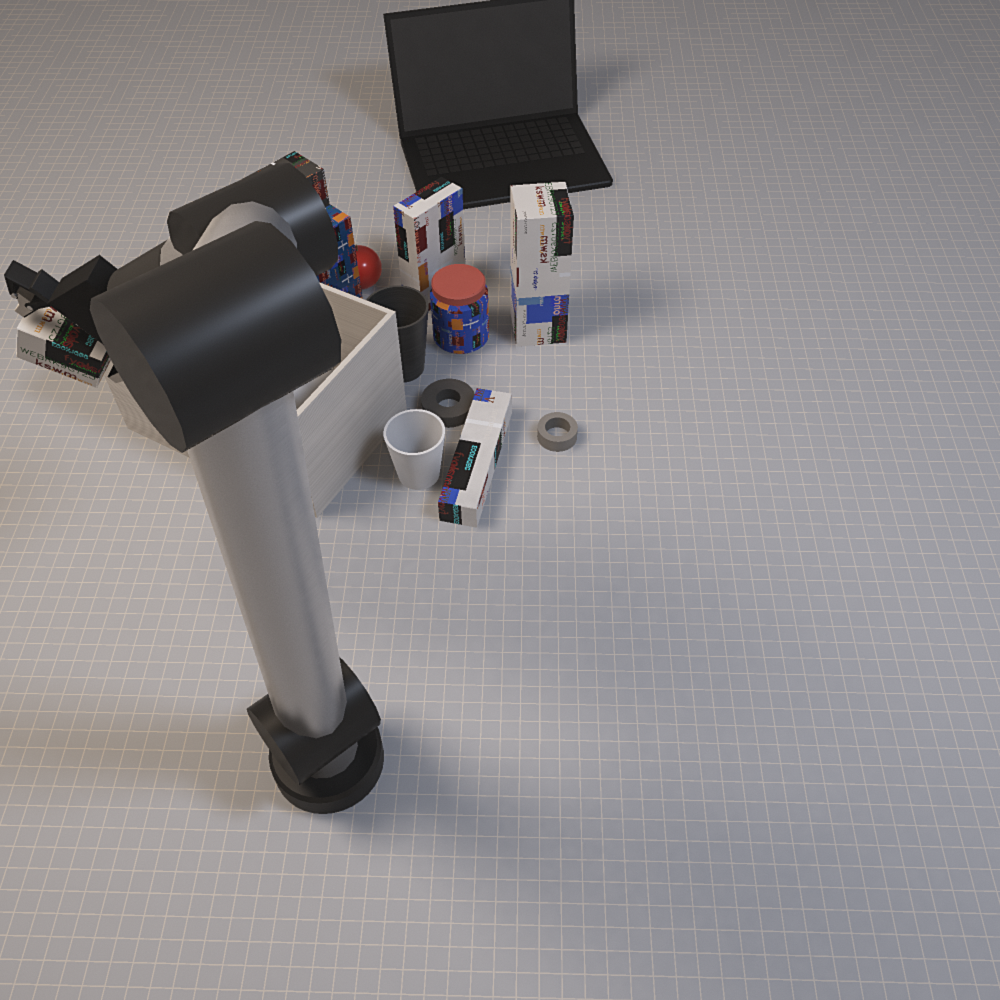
Query: Distance between the jar at (x=459, y=308) and the spot at (x=859, y=74) please
Result: 1.01 meters
Query: What is the depth value of the jar at (x=459, y=308)?
Result: 1.31 meters
Query: Looking at this photo, what's the depth of the box at (x=475, y=458)?
Result: 1.21 meters
Query: The spot at (x=884, y=354) is how far from the camera?
Result: 1.37 meters
Query: Is the spot at (x=941, y=265) nearer than 3.6 meters to the camera or not?
Result: yes
Query: the cup at (x=416, y=439) further than 2.5 meters from cam
Result: no
Query: I want to know how far the spot at (x=249, y=304) is from the camera.
Result: 0.47 meters
